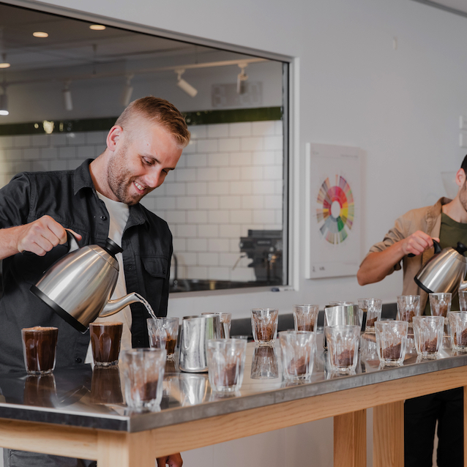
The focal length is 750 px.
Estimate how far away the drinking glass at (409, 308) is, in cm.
230.5
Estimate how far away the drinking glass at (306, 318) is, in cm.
198.4
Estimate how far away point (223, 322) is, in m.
1.771
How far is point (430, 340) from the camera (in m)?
1.805
